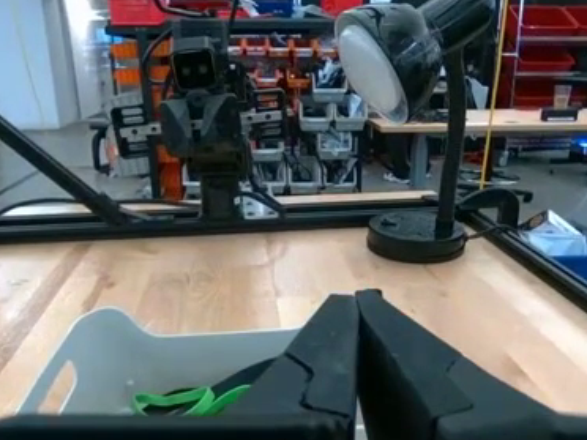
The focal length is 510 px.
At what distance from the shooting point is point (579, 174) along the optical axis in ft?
12.923

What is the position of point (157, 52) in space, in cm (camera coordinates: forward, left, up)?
(248.8, 66.0, 80.9)

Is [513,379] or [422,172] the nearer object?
[513,379]

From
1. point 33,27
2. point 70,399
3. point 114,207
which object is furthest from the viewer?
point 33,27

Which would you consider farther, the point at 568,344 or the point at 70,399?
the point at 568,344

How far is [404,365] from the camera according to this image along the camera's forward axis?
0.070 metres

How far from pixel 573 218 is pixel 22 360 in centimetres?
324.6

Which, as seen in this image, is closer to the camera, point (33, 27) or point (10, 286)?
point (10, 286)

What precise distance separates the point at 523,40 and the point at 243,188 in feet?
11.680

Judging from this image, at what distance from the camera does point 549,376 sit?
40.7 cm

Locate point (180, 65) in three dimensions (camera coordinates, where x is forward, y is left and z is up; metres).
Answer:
(0.543, 0.119, 0.163)

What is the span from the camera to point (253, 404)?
6.1 cm

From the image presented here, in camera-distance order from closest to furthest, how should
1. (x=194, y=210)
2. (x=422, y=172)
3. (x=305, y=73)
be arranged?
(x=194, y=210), (x=305, y=73), (x=422, y=172)

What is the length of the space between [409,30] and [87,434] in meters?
0.526

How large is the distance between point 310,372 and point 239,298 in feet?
1.578

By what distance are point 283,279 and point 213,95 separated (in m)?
0.218

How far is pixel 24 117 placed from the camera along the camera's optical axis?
16.267ft

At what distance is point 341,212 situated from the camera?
2.546ft

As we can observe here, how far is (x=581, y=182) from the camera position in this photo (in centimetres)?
372.1

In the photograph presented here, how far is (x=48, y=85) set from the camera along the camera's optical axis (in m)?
4.934

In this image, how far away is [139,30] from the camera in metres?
2.533

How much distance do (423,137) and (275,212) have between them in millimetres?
1974

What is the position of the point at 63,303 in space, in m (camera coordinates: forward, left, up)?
(0.534, 0.238, -0.087)
